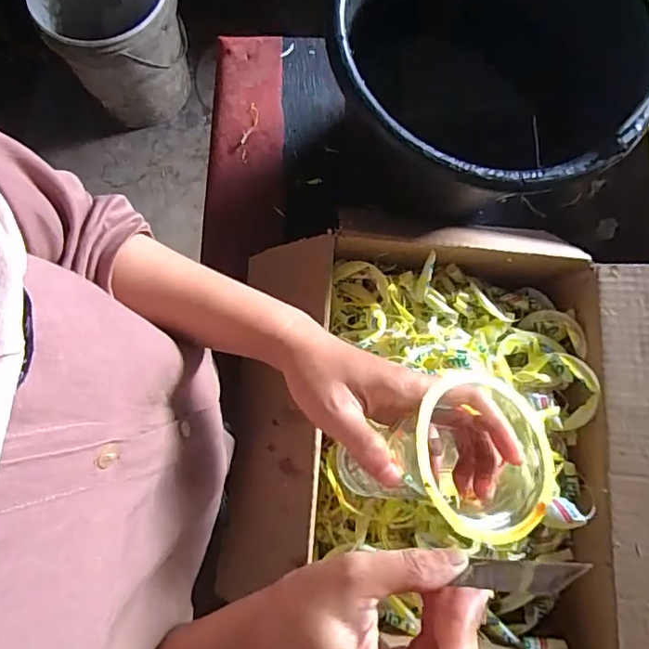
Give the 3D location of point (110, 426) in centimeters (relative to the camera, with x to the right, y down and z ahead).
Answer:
(-10.3, 4.8, 24.9)

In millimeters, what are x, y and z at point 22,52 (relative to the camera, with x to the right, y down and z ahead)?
(-742, -670, 1161)

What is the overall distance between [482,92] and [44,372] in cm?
60.4

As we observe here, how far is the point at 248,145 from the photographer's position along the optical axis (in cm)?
61.6

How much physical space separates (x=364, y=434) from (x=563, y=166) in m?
0.278

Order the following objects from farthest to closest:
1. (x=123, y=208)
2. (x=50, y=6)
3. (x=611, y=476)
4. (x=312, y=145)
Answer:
1. (x=50, y=6)
2. (x=312, y=145)
3. (x=611, y=476)
4. (x=123, y=208)

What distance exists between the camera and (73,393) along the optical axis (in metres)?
0.231

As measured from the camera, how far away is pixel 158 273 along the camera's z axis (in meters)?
0.332

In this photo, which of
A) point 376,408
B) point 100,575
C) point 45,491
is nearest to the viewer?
point 45,491

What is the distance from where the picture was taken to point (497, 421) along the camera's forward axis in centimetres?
27.9

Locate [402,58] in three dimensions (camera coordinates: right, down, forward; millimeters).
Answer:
(93, -323, 613)

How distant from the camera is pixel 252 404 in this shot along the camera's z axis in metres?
0.510

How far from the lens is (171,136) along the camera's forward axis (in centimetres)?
129.3

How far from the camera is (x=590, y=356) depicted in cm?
49.2

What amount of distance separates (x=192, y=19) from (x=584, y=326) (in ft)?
4.309

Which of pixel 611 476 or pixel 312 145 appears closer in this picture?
pixel 611 476

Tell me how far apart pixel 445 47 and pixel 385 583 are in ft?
1.852

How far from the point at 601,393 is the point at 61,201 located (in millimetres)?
455

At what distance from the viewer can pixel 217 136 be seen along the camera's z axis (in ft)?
2.026

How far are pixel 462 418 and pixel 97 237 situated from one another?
0.246m

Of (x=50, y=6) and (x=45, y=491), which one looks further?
(x=50, y=6)

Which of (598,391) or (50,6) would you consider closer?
(598,391)

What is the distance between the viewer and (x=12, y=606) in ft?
0.677
